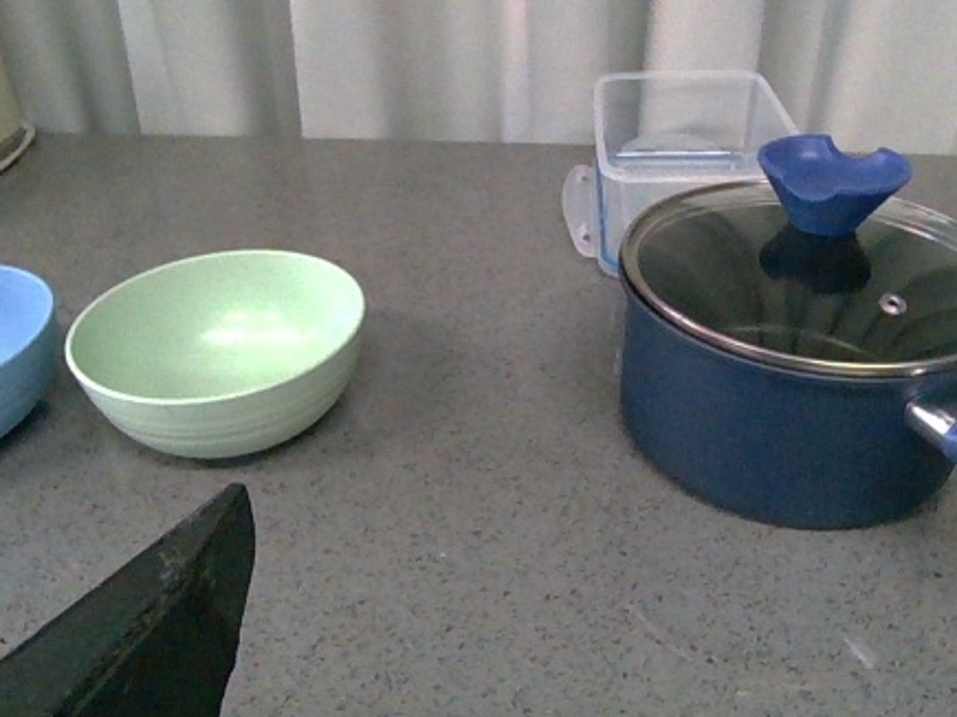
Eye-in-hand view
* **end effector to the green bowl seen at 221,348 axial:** 315 mm.
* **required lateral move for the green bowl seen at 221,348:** Left.
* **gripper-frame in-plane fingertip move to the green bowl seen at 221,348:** Left: 170 mm, down: 179 mm.
